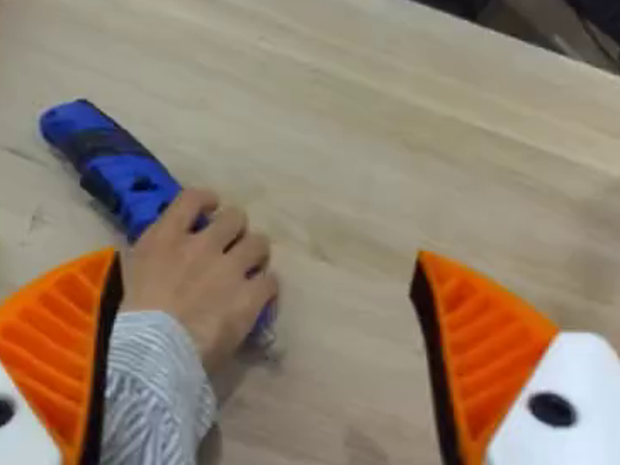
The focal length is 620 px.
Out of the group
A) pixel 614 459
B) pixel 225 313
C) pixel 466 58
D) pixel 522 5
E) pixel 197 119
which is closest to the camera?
pixel 614 459

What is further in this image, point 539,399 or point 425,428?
point 425,428

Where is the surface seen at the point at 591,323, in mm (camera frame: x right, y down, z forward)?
(244, 80, 561)

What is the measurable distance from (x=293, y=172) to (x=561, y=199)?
9.40 inches

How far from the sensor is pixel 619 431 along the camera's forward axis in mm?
117

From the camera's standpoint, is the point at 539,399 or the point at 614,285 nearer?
the point at 539,399

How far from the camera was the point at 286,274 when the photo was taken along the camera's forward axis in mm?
454

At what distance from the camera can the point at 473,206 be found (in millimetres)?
509

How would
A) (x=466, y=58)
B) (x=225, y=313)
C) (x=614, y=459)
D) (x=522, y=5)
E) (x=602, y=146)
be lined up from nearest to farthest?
(x=614, y=459)
(x=225, y=313)
(x=466, y=58)
(x=602, y=146)
(x=522, y=5)

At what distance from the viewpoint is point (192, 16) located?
418 millimetres

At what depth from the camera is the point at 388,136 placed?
47.7 centimetres

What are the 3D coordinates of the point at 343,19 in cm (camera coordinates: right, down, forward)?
(2.4, -15.5, 45.8)

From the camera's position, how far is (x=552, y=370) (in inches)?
5.11

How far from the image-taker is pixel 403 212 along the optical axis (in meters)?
0.486

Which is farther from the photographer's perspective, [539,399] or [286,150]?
[286,150]

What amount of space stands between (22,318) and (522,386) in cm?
11.1

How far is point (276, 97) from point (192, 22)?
7.6 centimetres

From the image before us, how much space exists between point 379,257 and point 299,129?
0.115 metres

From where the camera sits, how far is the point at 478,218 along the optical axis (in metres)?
0.511

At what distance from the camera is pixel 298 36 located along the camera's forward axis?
1.463ft

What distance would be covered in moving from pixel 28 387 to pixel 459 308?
10.0 centimetres

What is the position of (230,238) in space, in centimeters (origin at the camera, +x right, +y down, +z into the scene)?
(-4.7, 0.4, 35.9)

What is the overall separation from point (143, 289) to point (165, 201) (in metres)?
0.070
